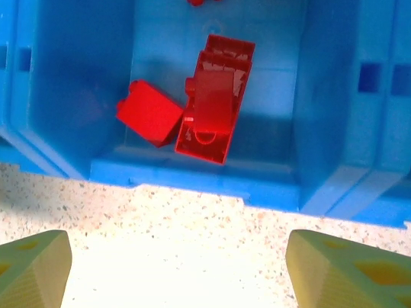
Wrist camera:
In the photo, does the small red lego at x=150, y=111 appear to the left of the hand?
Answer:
Yes.
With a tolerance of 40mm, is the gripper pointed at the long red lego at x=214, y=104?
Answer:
Yes.
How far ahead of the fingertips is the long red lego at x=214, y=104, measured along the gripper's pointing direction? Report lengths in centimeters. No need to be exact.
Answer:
9cm.
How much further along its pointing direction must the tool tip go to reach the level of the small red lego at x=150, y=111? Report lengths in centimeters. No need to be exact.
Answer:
12cm.
